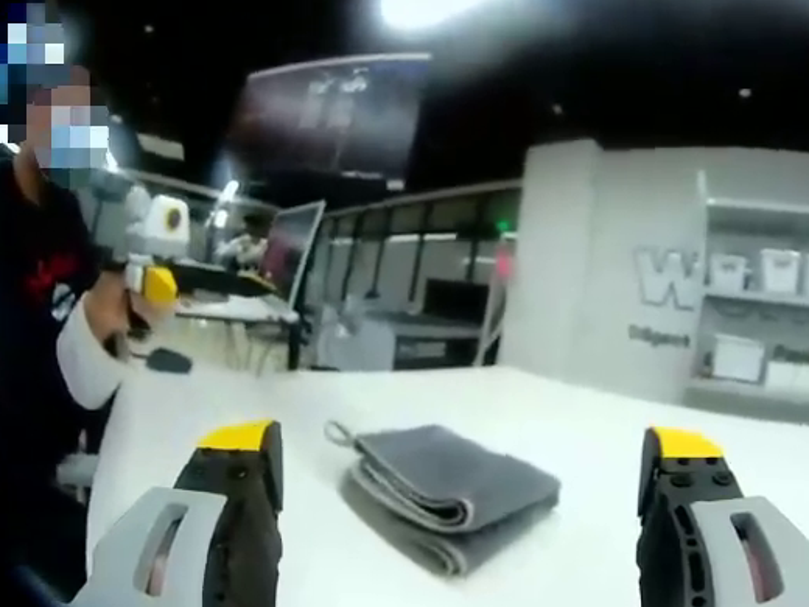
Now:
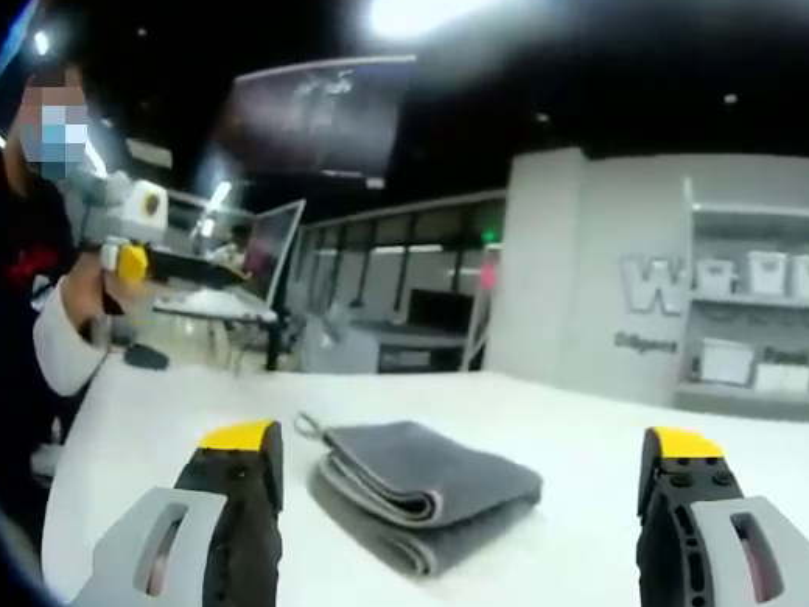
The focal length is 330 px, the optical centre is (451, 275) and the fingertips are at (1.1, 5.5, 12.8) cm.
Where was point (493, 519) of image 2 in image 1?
[517, 521]
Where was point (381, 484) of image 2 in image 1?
[414, 491]
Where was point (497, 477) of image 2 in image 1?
[519, 480]
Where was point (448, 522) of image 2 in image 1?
[478, 527]
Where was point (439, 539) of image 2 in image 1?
[468, 542]
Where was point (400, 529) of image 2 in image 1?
[433, 534]
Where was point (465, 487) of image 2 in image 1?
[491, 492]
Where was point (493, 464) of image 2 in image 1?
[515, 468]
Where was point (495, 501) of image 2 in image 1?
[519, 506]
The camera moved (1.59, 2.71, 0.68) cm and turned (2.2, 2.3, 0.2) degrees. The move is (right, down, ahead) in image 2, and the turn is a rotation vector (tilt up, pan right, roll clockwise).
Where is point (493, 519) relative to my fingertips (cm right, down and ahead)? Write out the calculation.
Match in image 1: (517, 521)
Lens distortion: too large to triangulate
Depth ≈ 24.0 cm
Right of the camera ≈ 3.9 cm
Down from the camera ≈ 22.3 cm
From the fingertips = (right, down, depth) - fingertips = (3.9, 22.3, 24.0) - (1.1, 5.5, 12.8) = (2.8, 16.8, 11.2) cm
Between the fingers? no
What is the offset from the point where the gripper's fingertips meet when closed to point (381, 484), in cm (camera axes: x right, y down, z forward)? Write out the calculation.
Match in image 1: (414, 491)
Lens distortion: too large to triangulate
Depth ≈ 23.1 cm
Right of the camera ≈ -5.9 cm
Down from the camera ≈ 17.5 cm
From the fingertips = (right, down, depth) - fingertips = (-5.9, 17.5, 23.1) - (1.1, 5.5, 12.8) = (-7.0, 12.0, 10.3) cm
Between the fingers? no
